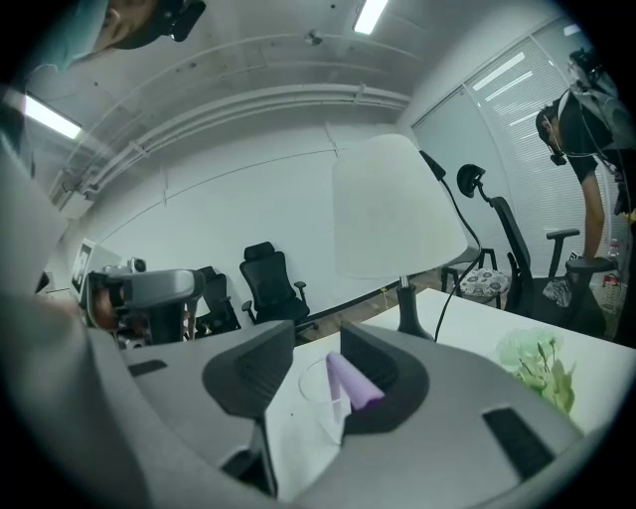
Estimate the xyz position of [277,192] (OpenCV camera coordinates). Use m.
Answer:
(-0.500, -0.728, 1.748)

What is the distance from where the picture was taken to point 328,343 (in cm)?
34.7

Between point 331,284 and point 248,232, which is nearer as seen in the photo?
point 248,232

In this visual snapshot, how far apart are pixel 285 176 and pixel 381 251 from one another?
1924 mm

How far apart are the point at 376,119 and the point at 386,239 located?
10.119 feet

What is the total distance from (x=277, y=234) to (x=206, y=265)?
0.99 m

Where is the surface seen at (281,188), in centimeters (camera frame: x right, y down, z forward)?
(-45.4, -78.2, 175.6)

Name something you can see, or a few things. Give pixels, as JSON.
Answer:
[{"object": "pale purple straw", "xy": [354, 384]}]

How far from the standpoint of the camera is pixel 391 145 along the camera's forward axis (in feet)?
0.51

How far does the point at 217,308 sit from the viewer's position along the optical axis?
134.7cm

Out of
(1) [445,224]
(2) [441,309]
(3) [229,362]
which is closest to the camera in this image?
(3) [229,362]

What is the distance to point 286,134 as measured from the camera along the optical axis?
1.76 meters

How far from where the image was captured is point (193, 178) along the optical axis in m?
1.54

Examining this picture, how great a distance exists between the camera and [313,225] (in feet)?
6.01

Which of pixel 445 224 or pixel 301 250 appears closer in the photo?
pixel 445 224

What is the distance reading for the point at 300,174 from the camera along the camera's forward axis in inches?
70.68

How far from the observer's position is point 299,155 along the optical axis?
1792mm

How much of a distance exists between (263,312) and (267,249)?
698 millimetres
